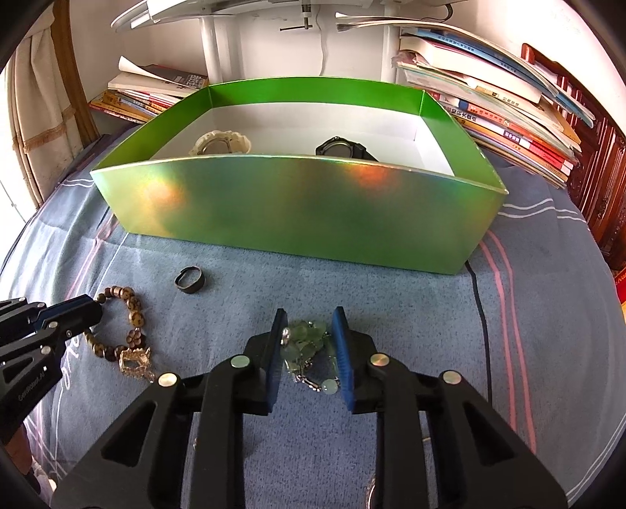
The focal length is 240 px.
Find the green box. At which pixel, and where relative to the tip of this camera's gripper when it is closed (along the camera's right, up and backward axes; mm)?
[297,211], offset (-7, 59, 8)

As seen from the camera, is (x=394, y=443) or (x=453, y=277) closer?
(x=394, y=443)

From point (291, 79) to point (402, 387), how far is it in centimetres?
29.2

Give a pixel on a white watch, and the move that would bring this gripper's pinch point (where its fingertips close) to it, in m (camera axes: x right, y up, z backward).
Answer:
(219, 142), offset (-0.087, 0.143, -0.072)

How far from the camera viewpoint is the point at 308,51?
0.362 metres

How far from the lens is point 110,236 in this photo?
175 mm

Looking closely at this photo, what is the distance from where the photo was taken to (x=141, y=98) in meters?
0.314

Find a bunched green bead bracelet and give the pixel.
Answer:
(308,340)

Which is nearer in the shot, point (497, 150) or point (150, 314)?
point (150, 314)

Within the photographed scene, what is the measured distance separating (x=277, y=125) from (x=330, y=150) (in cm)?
12.2

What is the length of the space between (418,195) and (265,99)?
0.242 m

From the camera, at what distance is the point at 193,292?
140mm

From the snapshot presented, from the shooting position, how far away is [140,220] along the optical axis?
0.154 m

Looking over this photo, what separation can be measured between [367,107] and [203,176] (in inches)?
8.53

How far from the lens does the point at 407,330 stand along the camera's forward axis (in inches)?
4.81

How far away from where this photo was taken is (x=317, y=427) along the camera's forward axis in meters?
0.093

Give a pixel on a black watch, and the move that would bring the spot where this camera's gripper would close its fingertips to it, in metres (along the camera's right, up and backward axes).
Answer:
[340, 147], offset (0.026, 0.130, -0.066)

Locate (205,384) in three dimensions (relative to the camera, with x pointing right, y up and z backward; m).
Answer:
(-0.035, -0.043, -0.067)

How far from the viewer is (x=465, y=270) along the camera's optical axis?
0.141 metres

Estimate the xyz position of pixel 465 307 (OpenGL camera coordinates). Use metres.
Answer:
(0.099, -0.033, -0.127)

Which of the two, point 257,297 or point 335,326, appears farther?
point 257,297
